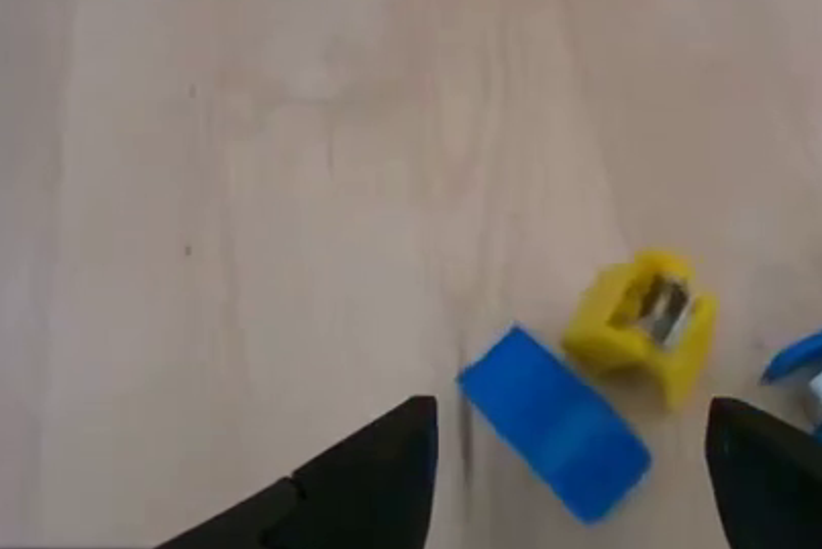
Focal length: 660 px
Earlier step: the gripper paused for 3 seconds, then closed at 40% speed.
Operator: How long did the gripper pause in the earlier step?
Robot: 3 seconds
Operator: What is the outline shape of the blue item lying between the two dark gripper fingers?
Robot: a rectangle
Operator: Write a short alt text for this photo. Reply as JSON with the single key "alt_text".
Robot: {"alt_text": "A yellow pencil sharpener and a blue block on a pale wooden surface, with dark gripper fingers at the bottom"}
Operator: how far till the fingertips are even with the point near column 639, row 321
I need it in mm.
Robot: Approximately 23 millimetres.
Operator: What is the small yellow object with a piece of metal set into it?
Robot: a pencil sharpener
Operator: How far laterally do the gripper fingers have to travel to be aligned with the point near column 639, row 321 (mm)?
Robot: 15 millimetres right.
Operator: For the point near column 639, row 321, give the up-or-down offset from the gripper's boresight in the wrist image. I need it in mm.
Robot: 10 millimetres up.
